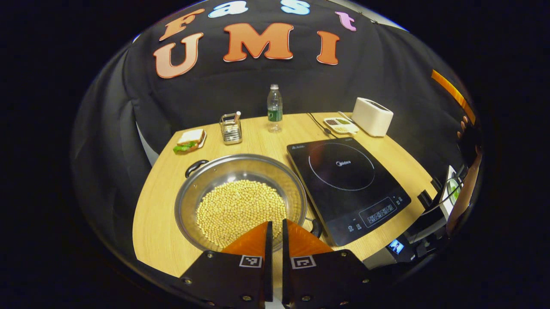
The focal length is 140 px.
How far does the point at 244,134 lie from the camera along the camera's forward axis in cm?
54.1

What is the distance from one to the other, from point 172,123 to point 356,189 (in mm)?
920

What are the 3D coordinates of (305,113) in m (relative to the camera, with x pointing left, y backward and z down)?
(-0.165, -0.694, -0.261)

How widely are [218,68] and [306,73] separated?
43.9cm

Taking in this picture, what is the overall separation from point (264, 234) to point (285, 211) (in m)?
0.168

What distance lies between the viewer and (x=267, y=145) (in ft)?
1.558

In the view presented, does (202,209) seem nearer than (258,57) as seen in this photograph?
Yes

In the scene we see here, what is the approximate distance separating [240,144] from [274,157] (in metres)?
0.145

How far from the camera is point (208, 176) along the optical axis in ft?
0.948

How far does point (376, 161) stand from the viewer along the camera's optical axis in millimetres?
319

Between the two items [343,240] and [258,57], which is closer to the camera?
[343,240]

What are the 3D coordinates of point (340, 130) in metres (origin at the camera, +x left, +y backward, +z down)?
(-0.270, -0.509, -0.120)

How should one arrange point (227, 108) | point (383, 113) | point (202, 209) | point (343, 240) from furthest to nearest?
point (227, 108), point (383, 113), point (202, 209), point (343, 240)

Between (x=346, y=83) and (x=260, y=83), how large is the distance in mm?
496

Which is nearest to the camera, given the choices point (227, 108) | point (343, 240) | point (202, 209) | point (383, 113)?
point (343, 240)

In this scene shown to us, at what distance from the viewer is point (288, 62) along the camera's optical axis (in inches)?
20.64

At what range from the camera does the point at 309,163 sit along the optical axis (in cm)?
33.5

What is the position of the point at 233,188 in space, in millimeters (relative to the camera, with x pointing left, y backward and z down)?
(99, -304, 87)

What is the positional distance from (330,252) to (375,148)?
52.7cm

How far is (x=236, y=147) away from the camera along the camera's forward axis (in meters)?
0.467

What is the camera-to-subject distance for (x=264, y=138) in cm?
51.1

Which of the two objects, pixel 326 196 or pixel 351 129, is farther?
pixel 351 129

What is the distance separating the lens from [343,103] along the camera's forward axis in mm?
709
